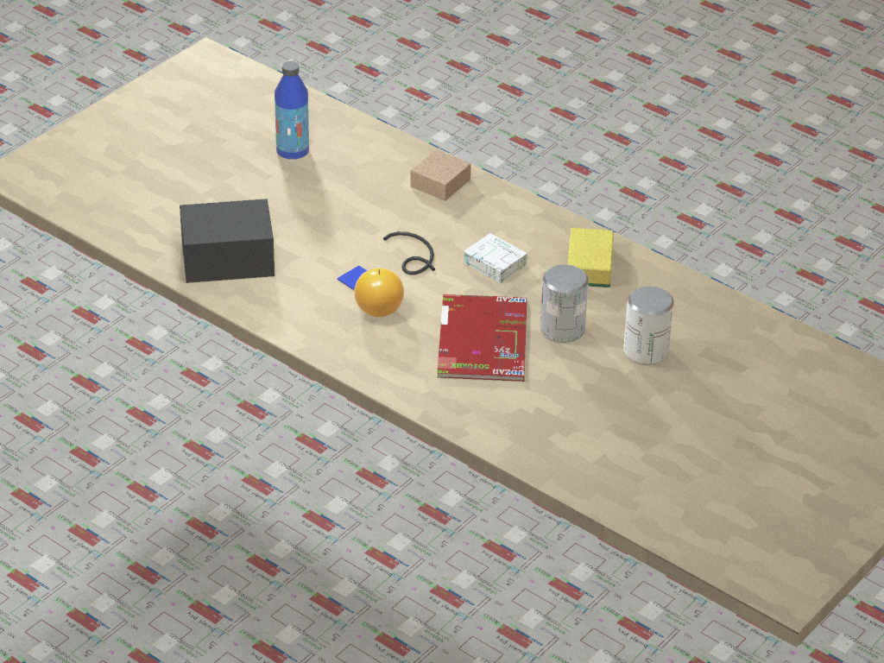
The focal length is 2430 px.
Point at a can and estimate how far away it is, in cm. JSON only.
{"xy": [564, 303], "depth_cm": 390.7}
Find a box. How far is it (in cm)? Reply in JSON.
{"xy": [227, 240], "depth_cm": 402.8}
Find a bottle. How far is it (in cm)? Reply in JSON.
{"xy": [292, 114], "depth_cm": 429.0}
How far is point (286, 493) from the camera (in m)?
4.758
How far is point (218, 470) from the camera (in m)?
4.805
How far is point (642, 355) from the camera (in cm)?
390.7
